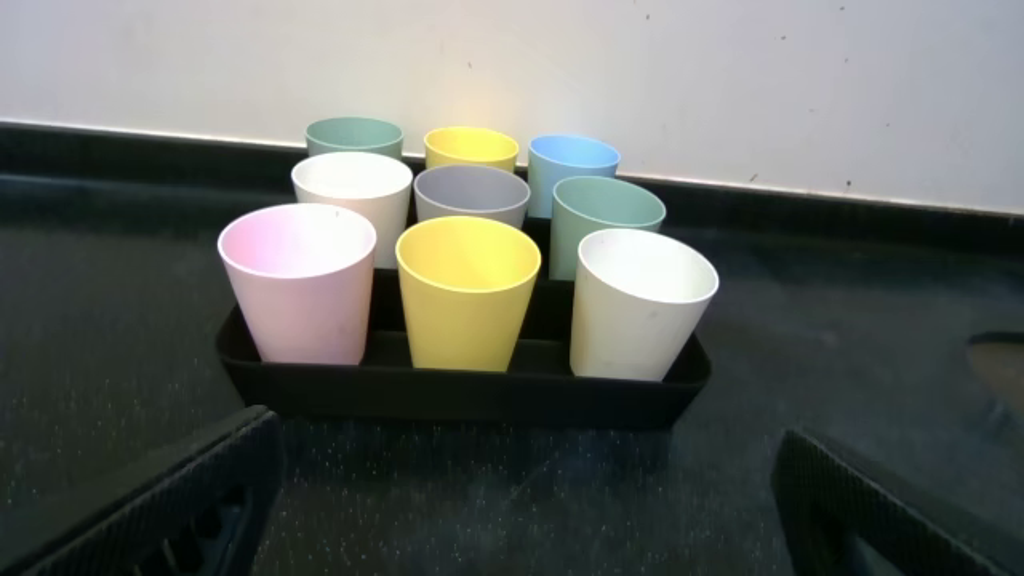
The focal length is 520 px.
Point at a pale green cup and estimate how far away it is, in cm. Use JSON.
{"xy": [602, 202], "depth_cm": 39.2}
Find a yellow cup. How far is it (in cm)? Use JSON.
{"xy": [468, 256], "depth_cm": 31.6}
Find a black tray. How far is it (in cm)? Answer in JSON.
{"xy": [535, 394], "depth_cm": 27.9}
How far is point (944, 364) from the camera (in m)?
0.404
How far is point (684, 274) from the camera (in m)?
0.304
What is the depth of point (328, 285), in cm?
24.9
